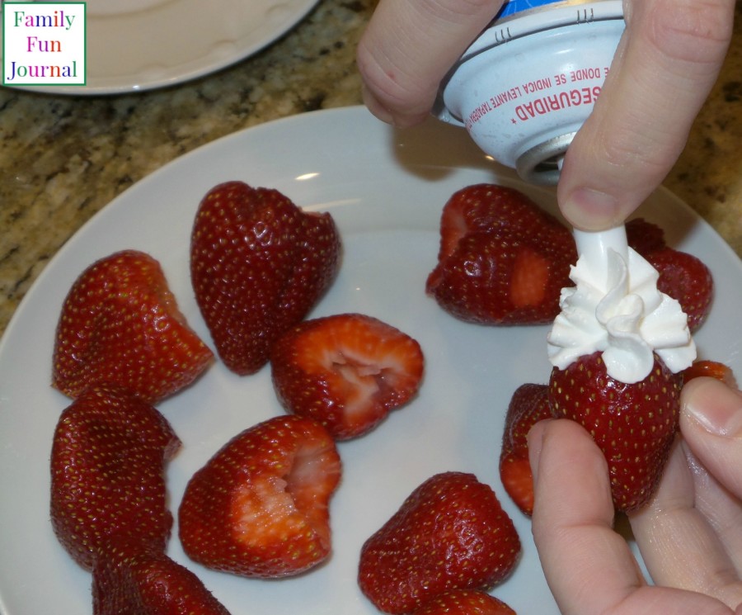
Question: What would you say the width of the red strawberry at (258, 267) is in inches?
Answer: 1.5

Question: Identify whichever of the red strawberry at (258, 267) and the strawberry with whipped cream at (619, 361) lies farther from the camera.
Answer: red strawberry

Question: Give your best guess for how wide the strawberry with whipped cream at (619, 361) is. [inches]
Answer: 1.3

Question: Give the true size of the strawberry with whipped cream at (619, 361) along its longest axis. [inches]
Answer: 2.5

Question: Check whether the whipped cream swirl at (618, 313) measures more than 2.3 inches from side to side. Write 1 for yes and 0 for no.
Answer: 0

